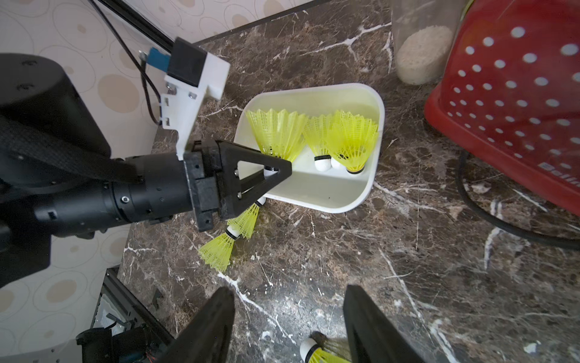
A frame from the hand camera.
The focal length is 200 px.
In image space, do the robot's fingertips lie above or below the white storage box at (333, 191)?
below

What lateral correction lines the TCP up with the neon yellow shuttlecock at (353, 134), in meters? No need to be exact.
right 0.08

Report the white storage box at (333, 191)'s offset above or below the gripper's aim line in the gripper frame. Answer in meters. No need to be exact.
down 0.07

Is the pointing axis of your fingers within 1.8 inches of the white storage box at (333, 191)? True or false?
false

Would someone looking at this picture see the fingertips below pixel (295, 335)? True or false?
false

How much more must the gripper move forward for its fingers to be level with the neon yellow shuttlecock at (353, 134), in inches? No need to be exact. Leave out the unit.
8

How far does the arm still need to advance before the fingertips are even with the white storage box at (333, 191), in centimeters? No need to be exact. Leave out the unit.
22

